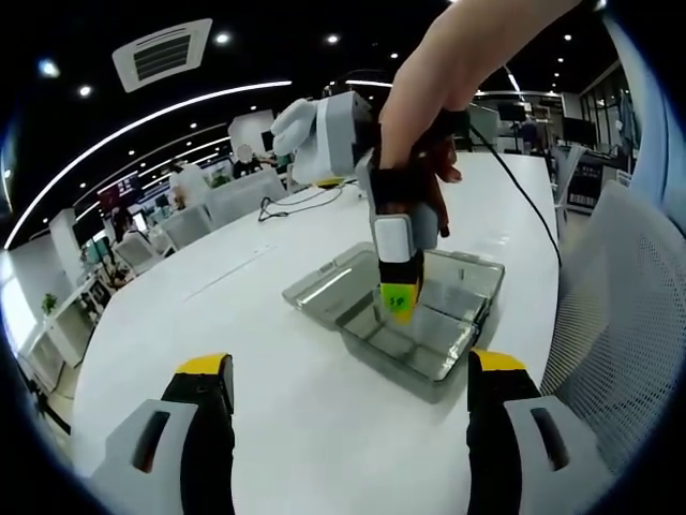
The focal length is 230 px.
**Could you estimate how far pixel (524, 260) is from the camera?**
About 27.1 centimeters

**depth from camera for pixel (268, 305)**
About 33.1 centimeters

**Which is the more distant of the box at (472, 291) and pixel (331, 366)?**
The box at (472, 291)

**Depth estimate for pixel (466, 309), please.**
About 23.0 centimeters

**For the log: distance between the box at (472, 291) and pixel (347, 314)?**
About 15.8 centimeters

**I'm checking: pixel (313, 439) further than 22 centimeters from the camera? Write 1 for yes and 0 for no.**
0

